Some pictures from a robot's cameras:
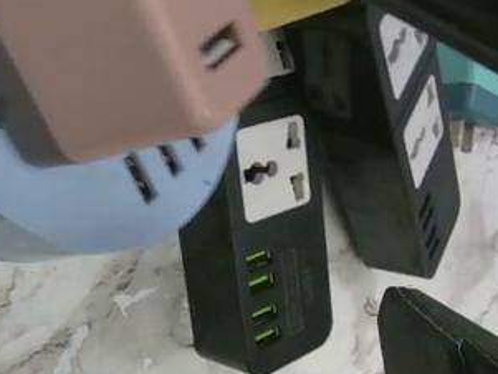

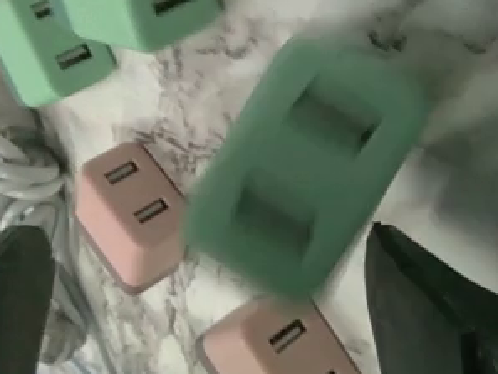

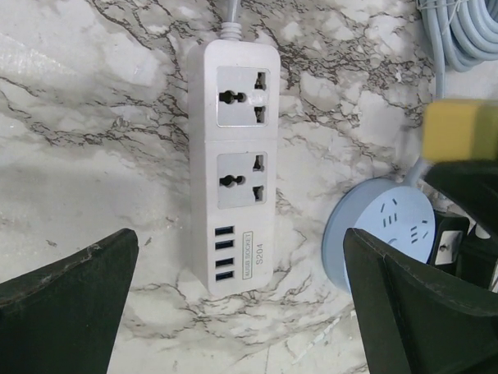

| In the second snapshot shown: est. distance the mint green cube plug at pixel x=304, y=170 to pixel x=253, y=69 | 0.056 meters |
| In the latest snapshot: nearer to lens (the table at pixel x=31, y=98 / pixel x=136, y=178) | the table at pixel x=31, y=98 |
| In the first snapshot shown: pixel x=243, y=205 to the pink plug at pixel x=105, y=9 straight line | 0.153 meters |
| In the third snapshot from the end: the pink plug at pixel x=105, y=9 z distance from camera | 0.106 meters |
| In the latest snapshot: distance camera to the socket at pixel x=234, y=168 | 0.216 meters |
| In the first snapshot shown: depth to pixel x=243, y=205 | 0.254 meters |
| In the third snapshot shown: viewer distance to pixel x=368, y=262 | 0.118 meters |
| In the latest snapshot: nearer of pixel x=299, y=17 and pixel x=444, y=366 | pixel x=444, y=366 |
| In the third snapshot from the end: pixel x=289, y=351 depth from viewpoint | 0.278 meters |
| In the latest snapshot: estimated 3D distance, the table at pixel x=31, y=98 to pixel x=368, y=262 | 0.185 meters |
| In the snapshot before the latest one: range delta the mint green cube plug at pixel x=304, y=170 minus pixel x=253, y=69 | -0.048 meters |
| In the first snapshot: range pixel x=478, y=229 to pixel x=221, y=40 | 0.339 meters |
